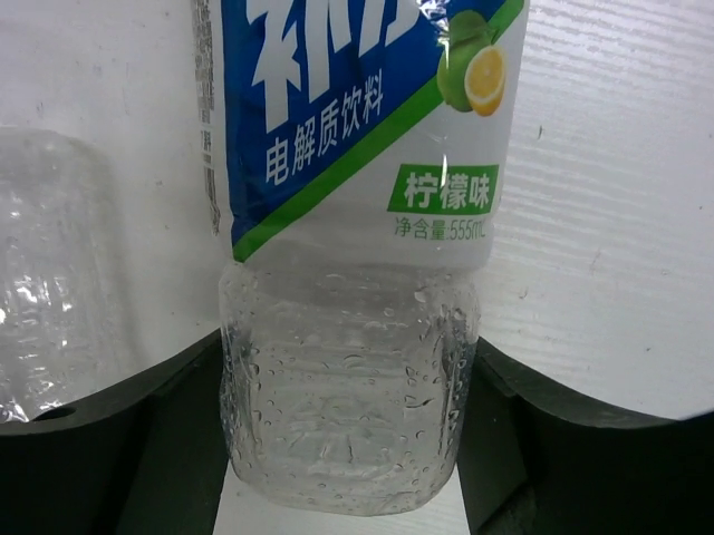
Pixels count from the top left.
Assess if point (166, 458) is at a larger distance from the camera than point (433, 396).
A) Yes B) No
B
distance point (433, 396) and the bottle located at (357, 167)
A) 32 millimetres B) 58 millimetres C) 105 millimetres D) 17 millimetres
B
In terms of distance to the camera, which is greater: point (450, 76) or point (474, 405)?
A) point (450, 76) B) point (474, 405)
B
